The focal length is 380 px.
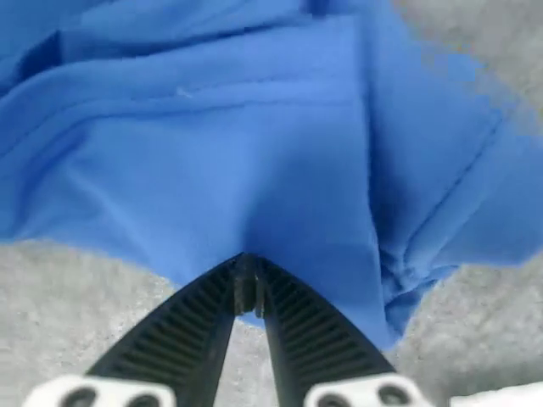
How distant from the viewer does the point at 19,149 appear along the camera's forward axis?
0.124m

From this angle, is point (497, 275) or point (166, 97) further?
point (497, 275)

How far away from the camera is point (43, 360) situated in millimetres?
187

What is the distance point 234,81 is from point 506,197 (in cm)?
9.2

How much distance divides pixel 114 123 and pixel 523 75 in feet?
0.408

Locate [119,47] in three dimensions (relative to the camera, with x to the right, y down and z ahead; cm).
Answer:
(-4.8, -4.7, 11.5)

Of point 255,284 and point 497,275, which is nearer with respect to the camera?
point 255,284

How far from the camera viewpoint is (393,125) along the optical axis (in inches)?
4.58

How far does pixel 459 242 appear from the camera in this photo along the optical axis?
0.421 feet

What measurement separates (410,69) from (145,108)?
0.263ft

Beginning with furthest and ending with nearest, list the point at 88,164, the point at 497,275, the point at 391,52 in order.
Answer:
1. the point at 497,275
2. the point at 88,164
3. the point at 391,52

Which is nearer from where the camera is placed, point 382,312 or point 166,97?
point 166,97

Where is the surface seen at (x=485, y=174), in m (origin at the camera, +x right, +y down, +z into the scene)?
(0.063, -0.009, 0.118)

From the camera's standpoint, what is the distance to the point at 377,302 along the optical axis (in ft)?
0.459

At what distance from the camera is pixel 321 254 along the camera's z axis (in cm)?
13.8

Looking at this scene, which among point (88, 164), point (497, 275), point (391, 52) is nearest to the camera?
point (391, 52)

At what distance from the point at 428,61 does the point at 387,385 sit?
0.279 feet

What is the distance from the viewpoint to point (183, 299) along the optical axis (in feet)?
0.330

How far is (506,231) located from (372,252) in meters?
0.043

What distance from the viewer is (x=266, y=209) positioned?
0.131 m

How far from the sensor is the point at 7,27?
110 millimetres

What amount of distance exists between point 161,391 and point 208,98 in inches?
3.24

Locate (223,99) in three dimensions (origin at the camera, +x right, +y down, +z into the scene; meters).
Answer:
(-0.017, -0.032, 0.118)
